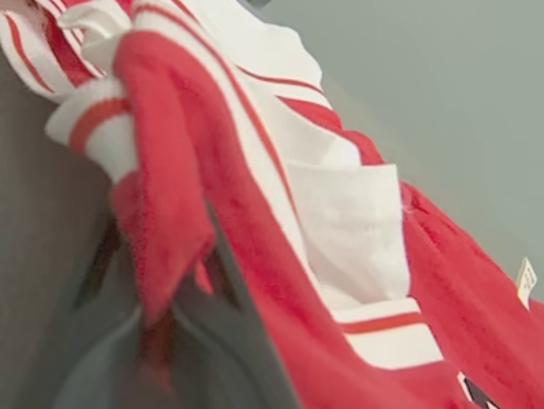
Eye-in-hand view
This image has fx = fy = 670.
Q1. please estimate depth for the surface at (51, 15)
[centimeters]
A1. Estimated at 20.5 cm.

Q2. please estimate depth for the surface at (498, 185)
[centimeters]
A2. Estimated at 97.1 cm.

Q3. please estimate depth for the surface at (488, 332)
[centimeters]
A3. Estimated at 30.0 cm.

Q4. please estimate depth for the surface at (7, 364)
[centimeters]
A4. Estimated at 14.9 cm.

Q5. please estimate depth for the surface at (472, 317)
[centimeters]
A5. Estimated at 30.0 cm.

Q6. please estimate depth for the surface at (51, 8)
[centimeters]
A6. Estimated at 20.6 cm.

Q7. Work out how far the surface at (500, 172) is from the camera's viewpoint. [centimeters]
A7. Approximately 94.9 cm.

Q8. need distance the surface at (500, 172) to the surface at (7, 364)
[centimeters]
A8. roughly 87.8 cm

